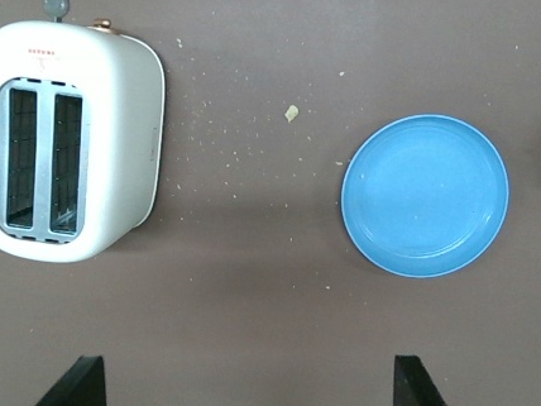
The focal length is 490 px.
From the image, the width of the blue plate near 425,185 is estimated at 20cm.
